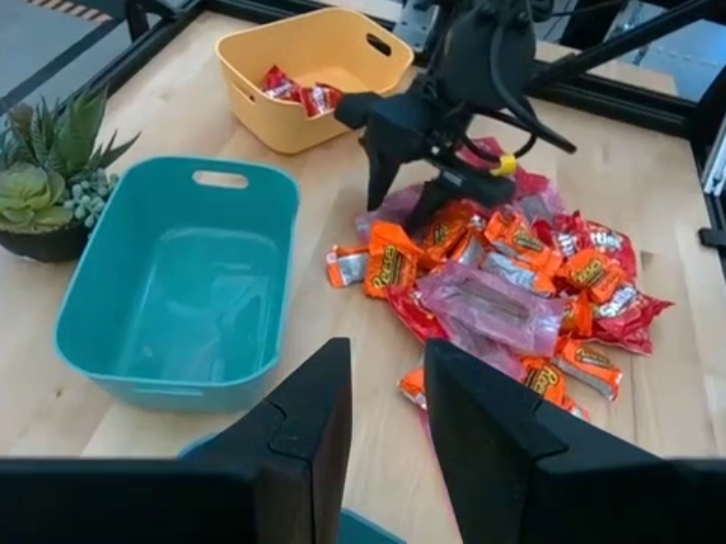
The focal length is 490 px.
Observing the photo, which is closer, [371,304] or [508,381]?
[508,381]

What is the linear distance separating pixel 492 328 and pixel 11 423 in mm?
371

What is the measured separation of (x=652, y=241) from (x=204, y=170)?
18.90 inches

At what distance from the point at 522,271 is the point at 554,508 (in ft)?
1.37

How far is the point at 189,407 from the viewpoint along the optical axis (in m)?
0.34

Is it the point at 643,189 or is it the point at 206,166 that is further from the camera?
the point at 643,189

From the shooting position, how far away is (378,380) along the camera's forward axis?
15.80 inches

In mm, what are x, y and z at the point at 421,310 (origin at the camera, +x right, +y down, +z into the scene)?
(50, 34, 429)

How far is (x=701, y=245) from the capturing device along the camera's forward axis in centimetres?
55.6

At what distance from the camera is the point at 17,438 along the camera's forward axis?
332mm

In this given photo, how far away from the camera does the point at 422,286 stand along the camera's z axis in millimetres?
435

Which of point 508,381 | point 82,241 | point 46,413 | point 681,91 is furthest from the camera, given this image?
point 681,91

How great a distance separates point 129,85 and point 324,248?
1.118ft

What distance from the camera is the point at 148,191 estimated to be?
0.42 meters

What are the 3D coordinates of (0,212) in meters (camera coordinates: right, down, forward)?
(-0.273, -0.045, 0.359)

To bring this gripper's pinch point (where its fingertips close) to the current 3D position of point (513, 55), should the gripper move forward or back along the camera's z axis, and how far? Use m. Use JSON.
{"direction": "forward", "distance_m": 0.234}

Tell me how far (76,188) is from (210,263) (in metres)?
0.12

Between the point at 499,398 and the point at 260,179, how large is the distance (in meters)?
0.38

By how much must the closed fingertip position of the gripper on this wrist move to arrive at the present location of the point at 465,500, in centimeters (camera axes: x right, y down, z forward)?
(1.0, 2.0, -2.5)

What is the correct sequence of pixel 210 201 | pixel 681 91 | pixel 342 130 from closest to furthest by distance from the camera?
pixel 210 201, pixel 342 130, pixel 681 91

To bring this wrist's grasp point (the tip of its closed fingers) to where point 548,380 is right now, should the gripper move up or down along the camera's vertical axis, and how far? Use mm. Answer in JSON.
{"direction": "down", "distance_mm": 68}

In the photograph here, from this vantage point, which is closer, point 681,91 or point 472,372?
point 472,372

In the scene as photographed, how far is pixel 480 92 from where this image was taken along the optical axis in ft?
1.19

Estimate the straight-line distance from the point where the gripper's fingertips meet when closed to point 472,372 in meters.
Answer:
0.03

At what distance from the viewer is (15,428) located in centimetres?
33.6

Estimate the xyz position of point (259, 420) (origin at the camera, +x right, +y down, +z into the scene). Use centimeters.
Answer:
(-1.4, 2.0, 6.6)

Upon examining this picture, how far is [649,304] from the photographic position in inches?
18.00
